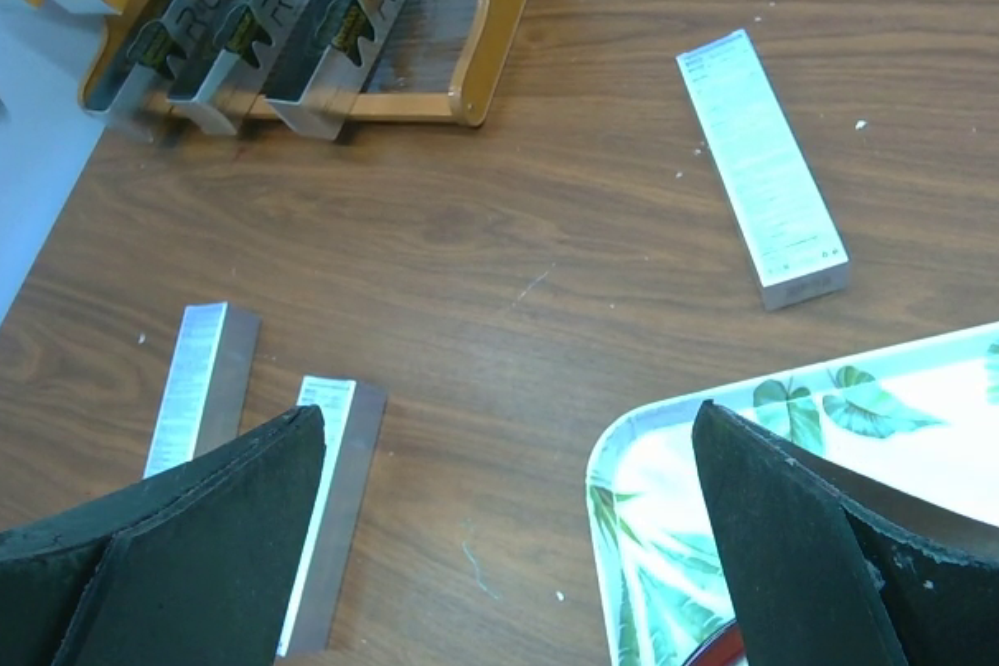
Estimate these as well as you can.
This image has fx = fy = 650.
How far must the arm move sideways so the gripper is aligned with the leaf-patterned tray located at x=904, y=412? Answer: right 0.197 m
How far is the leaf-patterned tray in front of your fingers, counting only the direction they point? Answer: 0.096 m
